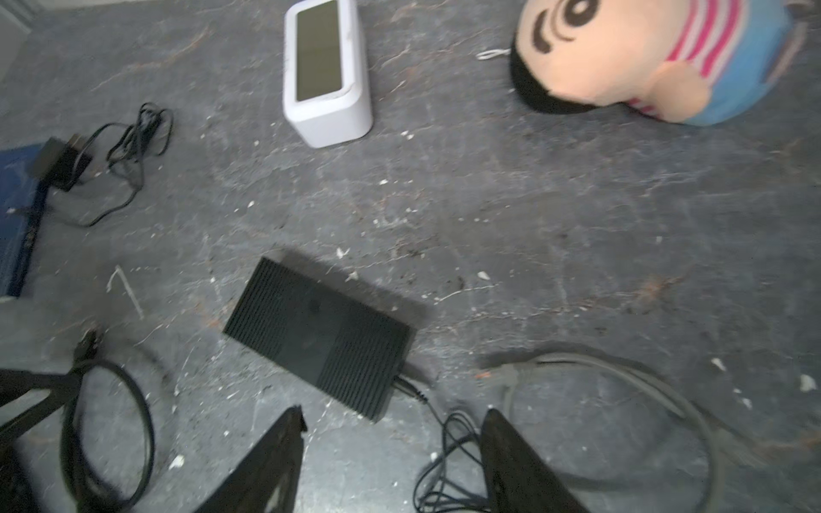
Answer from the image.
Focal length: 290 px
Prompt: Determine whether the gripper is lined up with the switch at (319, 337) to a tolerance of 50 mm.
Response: no

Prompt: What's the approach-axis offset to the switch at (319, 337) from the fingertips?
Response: 4.2 in

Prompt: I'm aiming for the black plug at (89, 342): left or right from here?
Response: left

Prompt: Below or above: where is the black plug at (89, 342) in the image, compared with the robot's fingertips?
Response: above

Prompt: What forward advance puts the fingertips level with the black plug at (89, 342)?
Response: 5.9 in

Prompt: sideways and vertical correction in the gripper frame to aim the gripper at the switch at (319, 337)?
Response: left: 2.1 in and down: 2.4 in

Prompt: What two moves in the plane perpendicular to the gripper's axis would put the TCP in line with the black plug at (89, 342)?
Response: left: 11.2 in and down: 4.0 in

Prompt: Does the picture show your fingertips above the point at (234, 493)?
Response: yes

